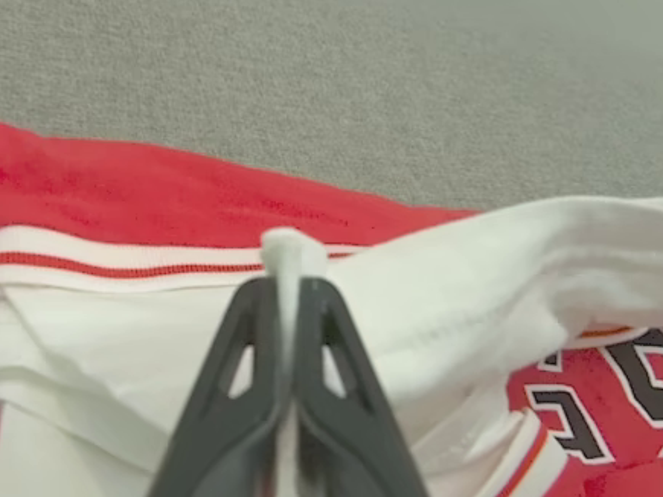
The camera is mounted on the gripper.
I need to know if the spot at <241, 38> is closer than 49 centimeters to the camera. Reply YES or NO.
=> YES
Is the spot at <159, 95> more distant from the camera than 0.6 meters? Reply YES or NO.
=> NO
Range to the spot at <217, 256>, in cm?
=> 19.5
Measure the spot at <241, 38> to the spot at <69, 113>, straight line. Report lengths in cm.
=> 9.8
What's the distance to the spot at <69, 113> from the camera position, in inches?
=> 8.9
